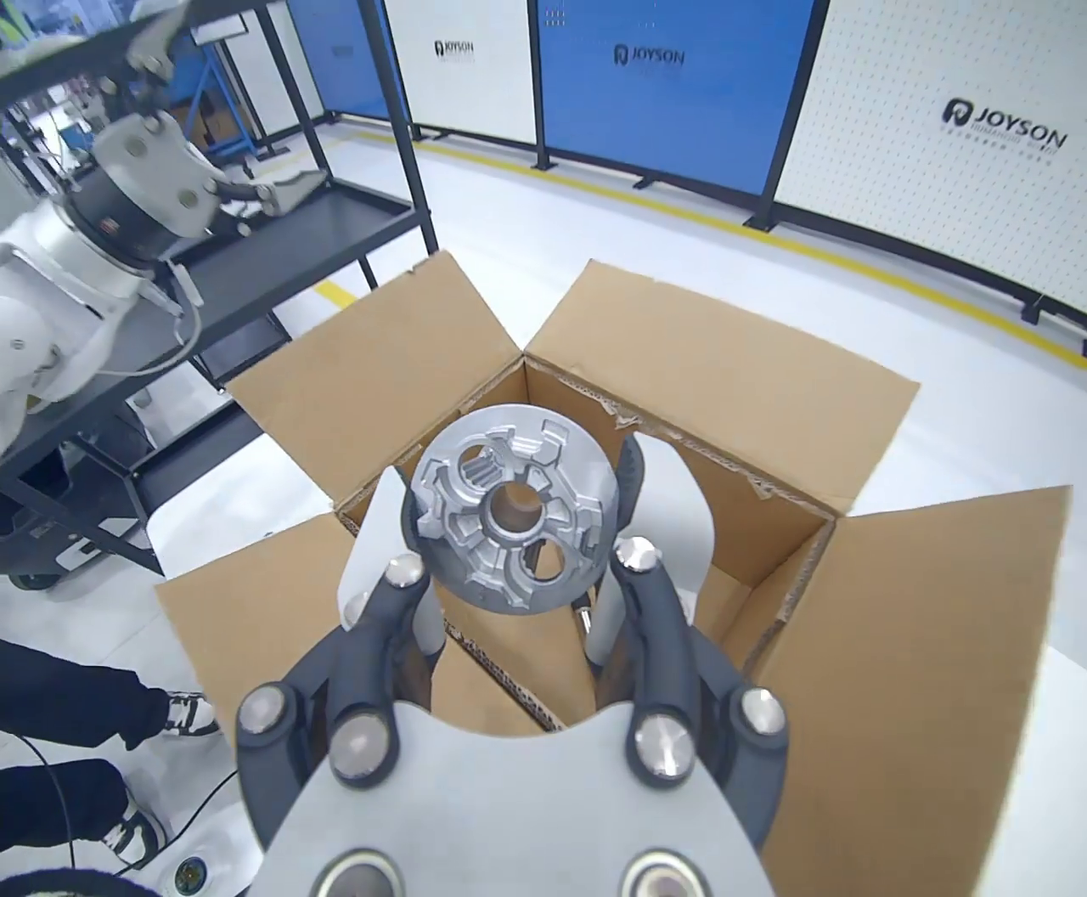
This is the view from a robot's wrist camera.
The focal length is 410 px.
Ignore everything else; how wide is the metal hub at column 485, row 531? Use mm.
about 52 millimetres
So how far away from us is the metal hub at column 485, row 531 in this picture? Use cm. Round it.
about 11 centimetres
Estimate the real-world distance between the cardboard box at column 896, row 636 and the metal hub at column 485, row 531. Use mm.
about 205 millimetres
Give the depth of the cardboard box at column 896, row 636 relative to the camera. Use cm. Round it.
about 18 centimetres
